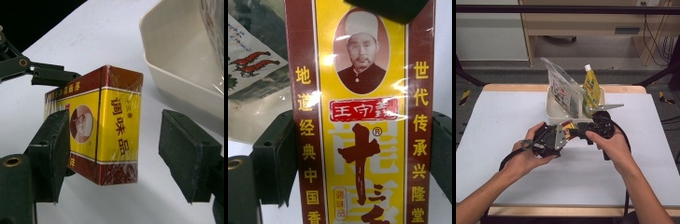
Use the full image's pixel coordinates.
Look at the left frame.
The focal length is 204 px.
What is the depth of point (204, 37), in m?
0.289
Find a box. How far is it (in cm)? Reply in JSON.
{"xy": [102, 135], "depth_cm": 9.7}
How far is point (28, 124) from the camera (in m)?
0.324
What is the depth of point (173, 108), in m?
0.246
